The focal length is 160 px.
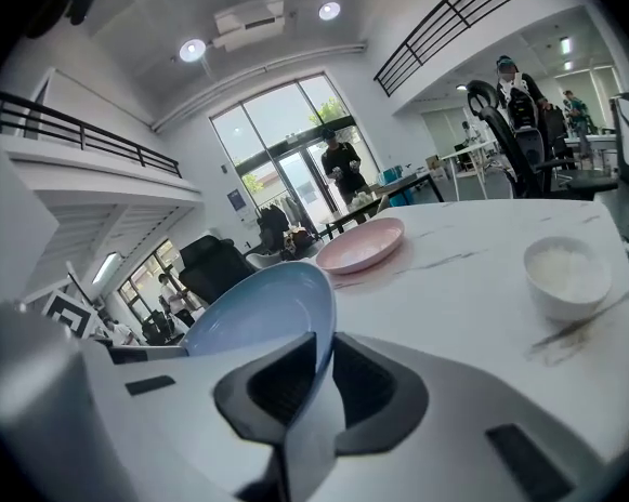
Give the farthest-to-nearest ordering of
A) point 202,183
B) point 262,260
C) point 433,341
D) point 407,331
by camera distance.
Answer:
point 202,183 → point 262,260 → point 407,331 → point 433,341

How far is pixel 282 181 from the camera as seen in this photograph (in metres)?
3.943

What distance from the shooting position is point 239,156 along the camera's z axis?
3631mm

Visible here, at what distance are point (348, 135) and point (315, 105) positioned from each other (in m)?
1.252

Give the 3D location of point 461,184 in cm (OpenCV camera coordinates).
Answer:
(301.6, -141.8, 251.3)

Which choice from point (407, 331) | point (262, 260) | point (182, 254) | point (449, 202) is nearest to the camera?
point (407, 331)

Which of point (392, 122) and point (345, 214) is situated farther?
point (392, 122)

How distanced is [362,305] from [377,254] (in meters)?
0.105

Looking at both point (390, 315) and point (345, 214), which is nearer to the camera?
point (390, 315)

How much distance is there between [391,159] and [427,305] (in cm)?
483.0

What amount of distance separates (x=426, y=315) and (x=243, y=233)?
4053 mm

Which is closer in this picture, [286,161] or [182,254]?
[182,254]

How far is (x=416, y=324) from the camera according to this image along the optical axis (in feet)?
0.544

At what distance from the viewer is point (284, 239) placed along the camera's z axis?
377.6cm

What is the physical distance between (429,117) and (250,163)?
5651mm

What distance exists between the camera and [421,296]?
0.194 m

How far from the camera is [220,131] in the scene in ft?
11.203

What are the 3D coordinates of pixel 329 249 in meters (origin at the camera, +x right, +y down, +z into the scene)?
(0.046, -0.005, 0.492)

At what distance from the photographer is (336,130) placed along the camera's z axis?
3.820m

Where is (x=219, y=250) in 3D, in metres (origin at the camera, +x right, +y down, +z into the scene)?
(-0.776, -0.008, 1.241)

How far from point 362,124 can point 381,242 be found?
471.5cm

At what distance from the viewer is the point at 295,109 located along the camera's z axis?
3631 mm

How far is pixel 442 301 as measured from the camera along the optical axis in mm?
167
